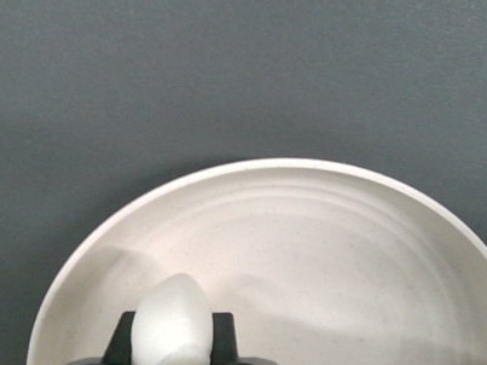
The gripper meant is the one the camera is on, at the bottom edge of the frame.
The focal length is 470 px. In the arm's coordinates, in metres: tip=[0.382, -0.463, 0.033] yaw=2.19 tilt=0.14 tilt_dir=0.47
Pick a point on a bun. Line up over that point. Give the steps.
Bun: pixel (169, 354)
Where the gripper would land: (178, 359)
Gap right in the image ≈ 0.002 m
Gap up in the image ≈ 0.025 m
Image right, in the arm's axes = (cos(yaw), sin(yaw)) = (cos(2.19), sin(2.19)) = (-0.580, 0.814)
Image up, in the arm's axes = (-sin(yaw), cos(yaw)) = (-0.814, -0.580)
Move = gap right × image right + gap up × image up = 0.002 × (-0.580, 0.814) + 0.025 × (-0.814, -0.580) = (-0.022, -0.013) m
Target = tip + move = (0.382, -0.463) + (-0.022, -0.013) = (0.360, -0.476) m
Distance to move = √((-0.022)² + (-0.013)²) = 0.026 m
Lined up before the move (within 0.02 m)? 0.026 ≥ 0.02, so no
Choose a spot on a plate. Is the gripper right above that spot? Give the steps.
Plate: pixel (360, 262)
Where the gripper would land: (178, 359)
Gap right in the image ≈ 0.074 m
Gap up in the image ≈ 0.020 m
Image right, in the arm's axes = (cos(yaw), sin(yaw)) = (cos(2.19), sin(2.19)) = (-0.580, 0.814)
Image up, in the arm's axes = (-sin(yaw), cos(yaw)) = (-0.814, -0.580)
Move = gap right × image right + gap up × image up = 0.074 × (-0.580, 0.814) + 0.020 × (-0.814, -0.580) = (-0.059, 0.049) m
Target = tip + move = (0.382, -0.463) + (-0.059, 0.049) = (0.323, -0.414) m
Distance to move = √((-0.059)² + 0.049²) = 0.077 m
Lined up (within 0.02 m)? 0.077 ≥ 0.02, so no
